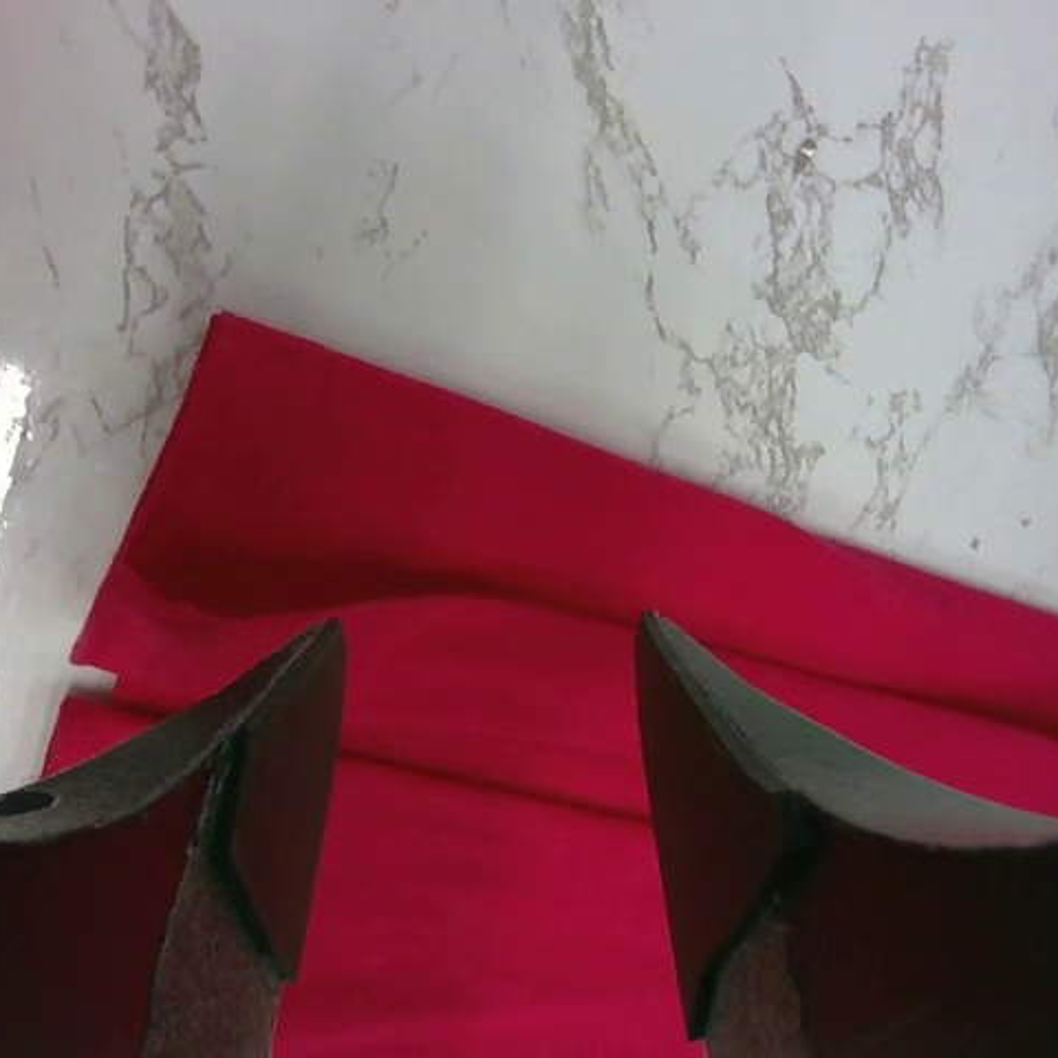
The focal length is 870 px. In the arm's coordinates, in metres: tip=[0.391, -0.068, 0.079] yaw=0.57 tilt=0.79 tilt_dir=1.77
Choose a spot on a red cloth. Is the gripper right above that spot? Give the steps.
Red cloth: at (490, 556)
Going straight down, the gripper lands at: (398, 574)
Offset right in the picture ≈ 0.023 m
Offset up in the picture ≈ 0.003 m
Picture right, in the arm's axes = (cos(yaw), sin(yaw)) = (cos(0.57), sin(0.57)) = (0.842, 0.540)
Picture up, in the arm's axes = (-sin(yaw), cos(yaw)) = (-0.540, 0.842)
Move = offset right × picture right + offset up × picture up = 0.023 × (0.842, 0.540) + 0.003 × (-0.540, 0.842) = (0.018, 0.015) m
New position = tip + move = (0.391, -0.068) + (0.018, 0.015) = (0.409, -0.053) m
Length of the move = √(0.018² + 0.015²) = 0.023 m
Lined up (within 0.02 m)? 0.023 ≥ 0.02, so no
